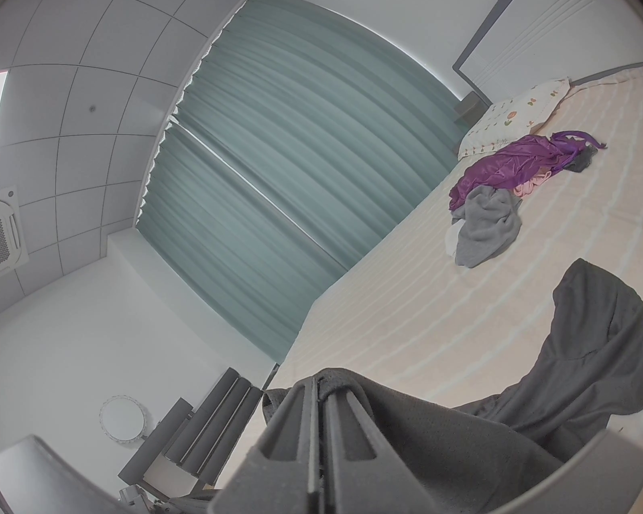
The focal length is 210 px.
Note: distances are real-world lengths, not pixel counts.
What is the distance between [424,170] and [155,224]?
10.028ft

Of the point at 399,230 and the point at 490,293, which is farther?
the point at 399,230

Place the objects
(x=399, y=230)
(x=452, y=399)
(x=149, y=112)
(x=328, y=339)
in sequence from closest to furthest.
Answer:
1. (x=452, y=399)
2. (x=328, y=339)
3. (x=399, y=230)
4. (x=149, y=112)

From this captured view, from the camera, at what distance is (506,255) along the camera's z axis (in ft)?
1.165

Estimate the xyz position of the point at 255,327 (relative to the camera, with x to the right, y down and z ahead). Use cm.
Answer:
(-80.7, 86.4, 239.2)

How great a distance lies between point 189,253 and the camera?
7.422 ft

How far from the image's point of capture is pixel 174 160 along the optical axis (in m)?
1.905

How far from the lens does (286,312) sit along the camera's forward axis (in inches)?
86.43

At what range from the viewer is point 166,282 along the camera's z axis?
2243 millimetres

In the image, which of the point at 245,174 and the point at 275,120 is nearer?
the point at 275,120

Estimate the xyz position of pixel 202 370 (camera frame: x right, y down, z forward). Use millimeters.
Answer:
(-1410, 1331, 2031)

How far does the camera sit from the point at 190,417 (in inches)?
57.44

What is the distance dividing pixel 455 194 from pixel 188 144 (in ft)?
7.881

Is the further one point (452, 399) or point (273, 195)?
point (273, 195)

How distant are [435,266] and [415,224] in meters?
0.518

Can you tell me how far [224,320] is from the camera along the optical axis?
2.456 meters

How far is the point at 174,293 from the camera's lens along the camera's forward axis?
7.299ft

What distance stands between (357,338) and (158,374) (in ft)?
7.886

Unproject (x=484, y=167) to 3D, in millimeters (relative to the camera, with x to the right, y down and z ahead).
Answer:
(448, -254, 467)

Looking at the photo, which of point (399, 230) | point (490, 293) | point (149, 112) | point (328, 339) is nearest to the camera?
point (490, 293)

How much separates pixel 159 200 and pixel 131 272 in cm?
97.7

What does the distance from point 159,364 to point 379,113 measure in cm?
323.6

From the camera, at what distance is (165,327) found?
6.750ft
